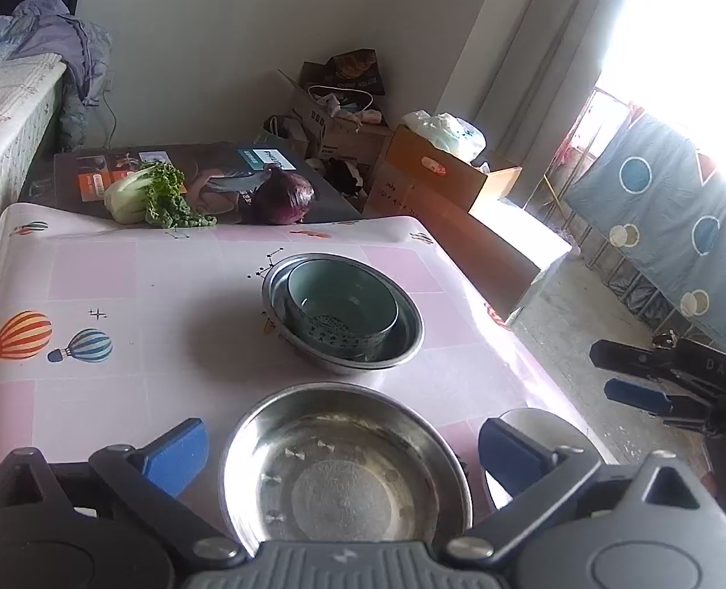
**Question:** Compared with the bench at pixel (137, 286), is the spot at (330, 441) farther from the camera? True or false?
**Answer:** false

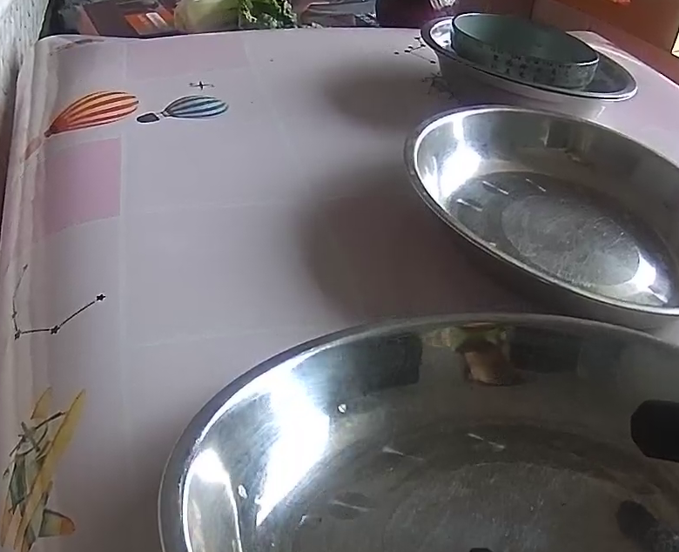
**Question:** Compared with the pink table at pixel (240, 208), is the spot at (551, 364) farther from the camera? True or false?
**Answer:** false

